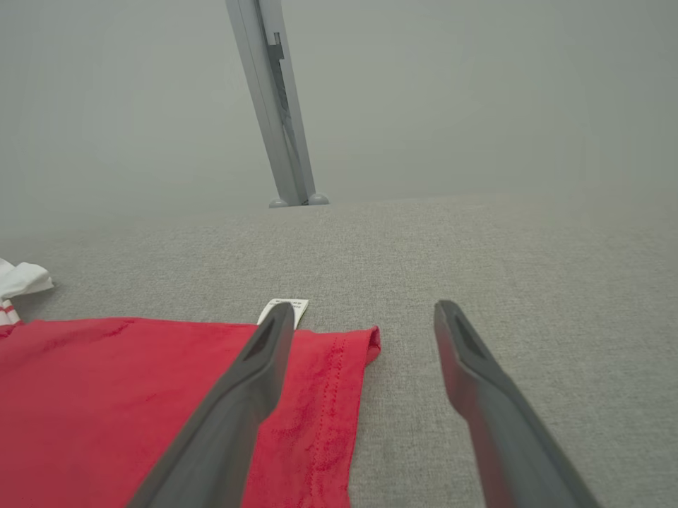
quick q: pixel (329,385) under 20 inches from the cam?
yes
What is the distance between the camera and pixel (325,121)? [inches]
Close to 22.7 inches.
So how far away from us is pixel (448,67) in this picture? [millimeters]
About 501 millimeters from the camera.
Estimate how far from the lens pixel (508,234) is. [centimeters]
Close to 28.6 centimeters.
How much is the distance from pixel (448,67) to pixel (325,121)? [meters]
approx 0.207 meters
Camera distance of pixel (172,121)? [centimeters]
It's roughly 59.6 centimeters from the lens.
